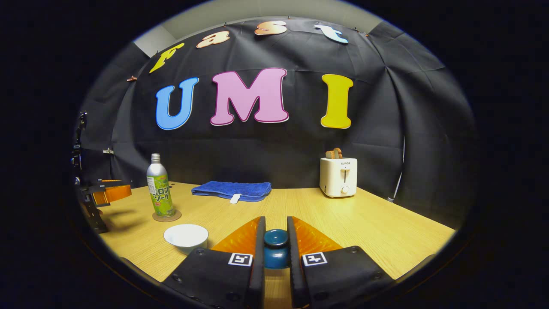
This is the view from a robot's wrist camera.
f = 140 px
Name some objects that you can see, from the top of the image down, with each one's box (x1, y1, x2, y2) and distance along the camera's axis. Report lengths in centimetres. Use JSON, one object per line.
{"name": "pink letter M", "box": [211, 68, 289, 126], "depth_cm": 55.3}
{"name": "yellow letter I", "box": [320, 74, 353, 129], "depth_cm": 58.3}
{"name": "blue letter U", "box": [156, 77, 199, 130], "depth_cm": 57.4}
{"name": "white toaster", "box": [320, 158, 357, 197], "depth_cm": 47.6}
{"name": "blue towel", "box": [191, 181, 271, 202], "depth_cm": 55.3}

